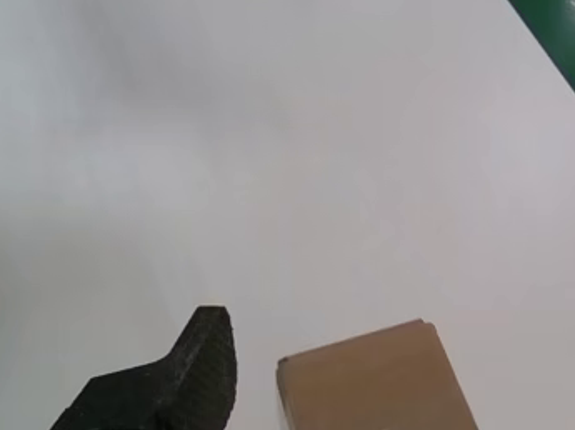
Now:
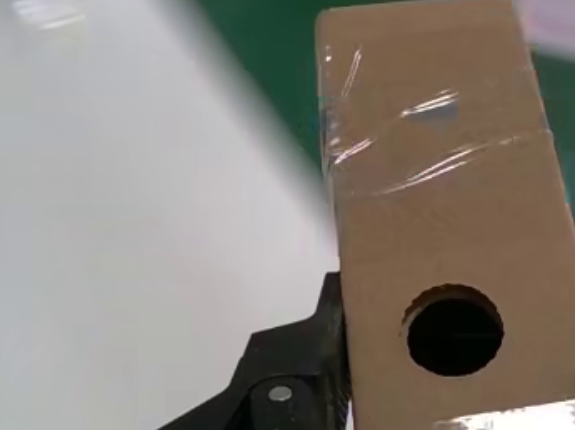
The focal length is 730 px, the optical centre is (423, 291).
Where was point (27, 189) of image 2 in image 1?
[311, 104]
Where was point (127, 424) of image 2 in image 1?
hidden
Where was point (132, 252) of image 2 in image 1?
[420, 184]
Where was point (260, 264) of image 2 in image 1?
[567, 211]
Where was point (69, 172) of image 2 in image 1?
[355, 88]
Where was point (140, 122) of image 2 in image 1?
[433, 36]
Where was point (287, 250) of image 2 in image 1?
out of view
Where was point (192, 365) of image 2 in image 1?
[485, 327]
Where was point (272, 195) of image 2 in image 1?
out of view
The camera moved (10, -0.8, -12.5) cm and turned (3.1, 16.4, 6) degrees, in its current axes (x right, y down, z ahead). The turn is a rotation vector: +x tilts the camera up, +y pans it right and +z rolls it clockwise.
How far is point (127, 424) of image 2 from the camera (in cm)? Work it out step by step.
In image 1: hidden, so can't triangulate
Depth by eye ≈ 57.8 cm
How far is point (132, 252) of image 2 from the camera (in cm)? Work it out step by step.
In image 1: (420, 184)
Lens distortion: small
Without the rotation = (420, 184) rotated by (-3.1, -16.4, -6) degrees = (196, 233)
Shift in x = 196 − 132 = 64 px
Pixels from centre = 196 − 423 = -227 px
Depth = (focal length × move right − pixels from centre × move ahead) ÷ shift = (730 × 10 − (-227) × (-12.5)) ÷ 64 = (7300 − 2837.5) ÷ 64 = 4462.5 ÷ 64 = 69.7 cm
